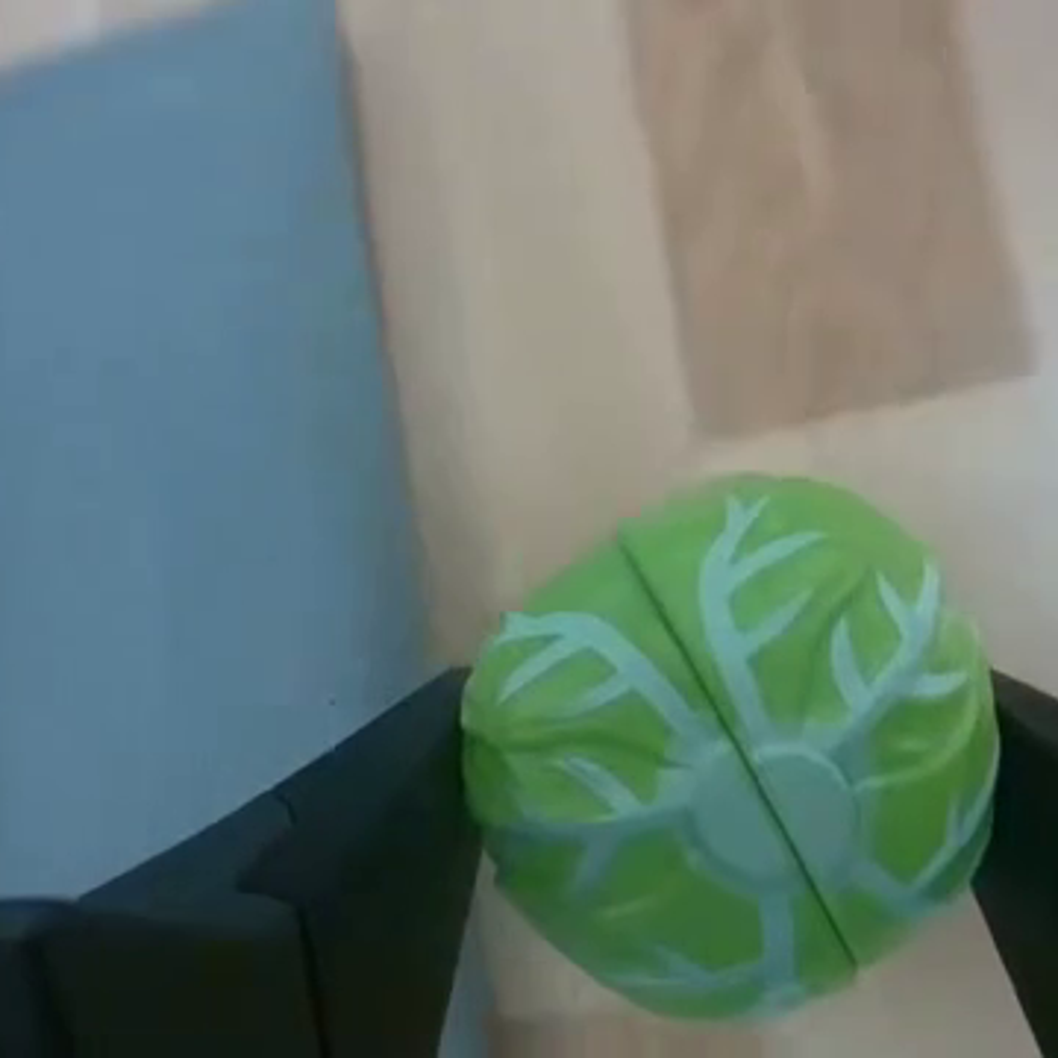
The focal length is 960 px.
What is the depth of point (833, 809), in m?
0.08
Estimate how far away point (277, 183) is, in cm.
13.8
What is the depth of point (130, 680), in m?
0.14
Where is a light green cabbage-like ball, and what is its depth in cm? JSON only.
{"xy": [730, 709], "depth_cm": 7.8}
